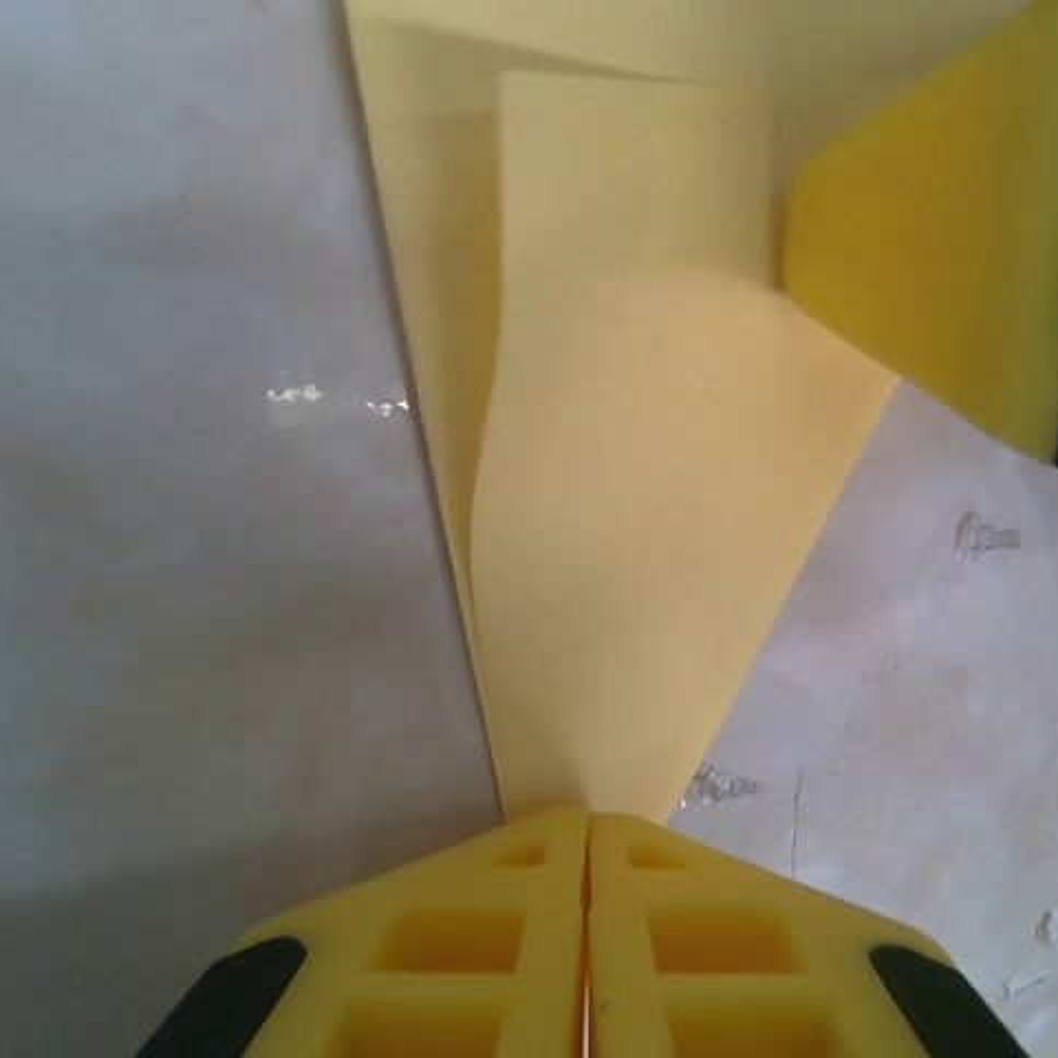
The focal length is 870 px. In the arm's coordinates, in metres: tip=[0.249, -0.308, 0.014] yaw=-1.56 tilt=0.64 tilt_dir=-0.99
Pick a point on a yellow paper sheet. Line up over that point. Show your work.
Yellow paper sheet: at (649, 430)
Spot straight below the gripper: (582, 846)
Gap right in the image ≈ 0.007 m
Gap up in the image ≈ 0.045 m
Image right, in the arm's axes = (cos(yaw), sin(yaw)) = (cos(-1.56), sin(-1.56)) = (0.011, -1.000)
Image up, in the arm's axes = (-sin(yaw), cos(yaw)) = (1.000, 0.011)
Move = gap right * image right + gap up * image up = 0.007 * (0.011, -1.000) + 0.045 * (1.000, 0.011) = (0.045, -0.007) m
Target = tip + move = (0.249, -0.308) + (0.045, -0.007) = (0.294, -0.315) m
Distance to move = sqrt(0.045^2 + (-0.007)^2) = 0.046 m
Lined up before the move (within 0.02 m)? 0.046 >= 0.02, so no
